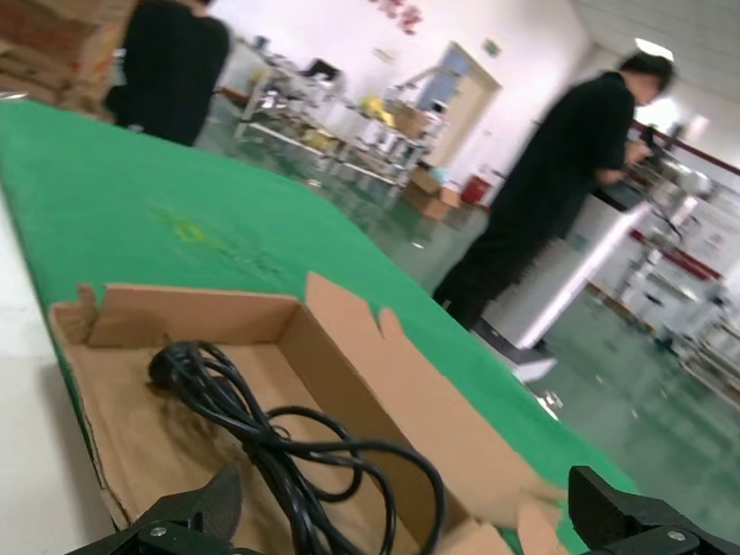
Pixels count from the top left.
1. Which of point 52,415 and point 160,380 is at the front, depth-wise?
point 52,415
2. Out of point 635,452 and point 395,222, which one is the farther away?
point 395,222
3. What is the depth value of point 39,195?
~1.5 ft
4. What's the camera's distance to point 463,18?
~18.2 ft
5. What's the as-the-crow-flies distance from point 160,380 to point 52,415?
~0.2 ft
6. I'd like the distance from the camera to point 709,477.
~10.0 ft
